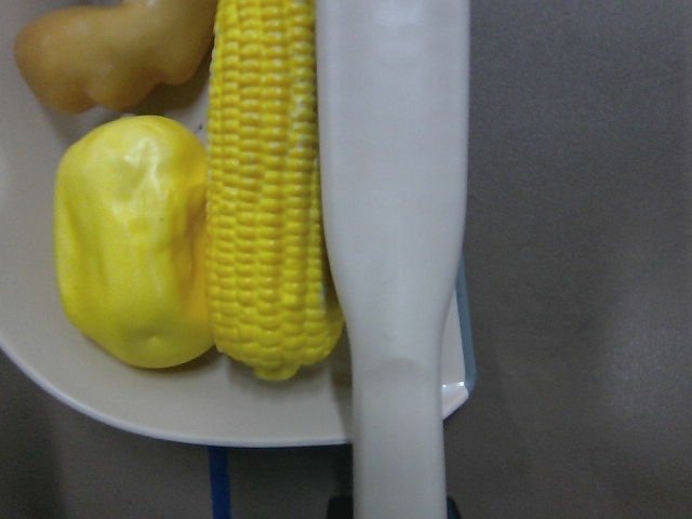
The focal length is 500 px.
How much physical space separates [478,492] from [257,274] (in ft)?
0.463

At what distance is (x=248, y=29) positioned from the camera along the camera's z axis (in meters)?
0.149

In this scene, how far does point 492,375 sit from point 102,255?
15.5 centimetres

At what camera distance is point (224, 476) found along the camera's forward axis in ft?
0.777

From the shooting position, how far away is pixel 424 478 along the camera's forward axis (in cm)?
11.7

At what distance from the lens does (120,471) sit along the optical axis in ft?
0.810

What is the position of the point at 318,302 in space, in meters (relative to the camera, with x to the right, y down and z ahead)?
(-0.009, 0.014, 0.157)

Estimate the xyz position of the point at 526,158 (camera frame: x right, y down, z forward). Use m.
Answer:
(0.069, -0.038, 0.192)

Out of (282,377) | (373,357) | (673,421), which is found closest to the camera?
(373,357)

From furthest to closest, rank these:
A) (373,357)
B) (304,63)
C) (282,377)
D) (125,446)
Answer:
(125,446) → (282,377) → (304,63) → (373,357)

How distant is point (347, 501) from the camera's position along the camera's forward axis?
132 millimetres

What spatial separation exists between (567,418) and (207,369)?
14.6cm

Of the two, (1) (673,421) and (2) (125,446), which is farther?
(2) (125,446)

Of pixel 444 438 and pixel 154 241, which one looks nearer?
pixel 154 241

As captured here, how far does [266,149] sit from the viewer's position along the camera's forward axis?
0.151m

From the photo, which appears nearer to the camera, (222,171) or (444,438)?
(222,171)

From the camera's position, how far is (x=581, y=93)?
186 mm

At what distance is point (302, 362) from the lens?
0.164 metres

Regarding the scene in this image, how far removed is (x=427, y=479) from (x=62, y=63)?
0.188m

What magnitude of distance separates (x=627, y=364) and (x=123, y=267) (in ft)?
0.620

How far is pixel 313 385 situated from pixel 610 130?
0.476 feet

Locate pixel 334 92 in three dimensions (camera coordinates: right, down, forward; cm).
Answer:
(-0.3, -3.9, 11.9)

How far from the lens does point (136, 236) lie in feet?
0.521
